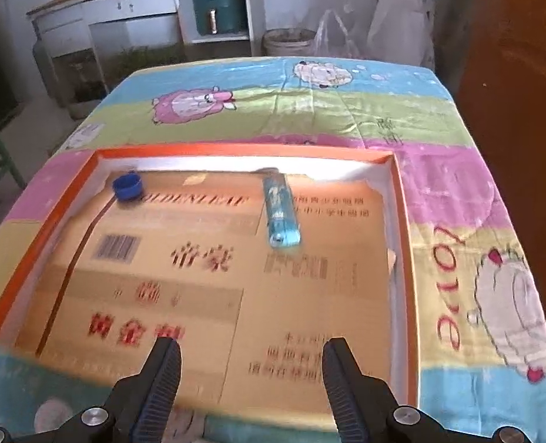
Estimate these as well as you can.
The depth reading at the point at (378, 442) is 7 centimeters.
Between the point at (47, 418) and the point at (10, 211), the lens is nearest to the point at (47, 418).
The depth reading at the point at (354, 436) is 8 centimeters.
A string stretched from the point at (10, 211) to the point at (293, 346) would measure 35 centimeters.
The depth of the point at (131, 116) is 47 centimeters.
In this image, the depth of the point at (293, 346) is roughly 22 centimeters.
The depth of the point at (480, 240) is 28 centimeters.
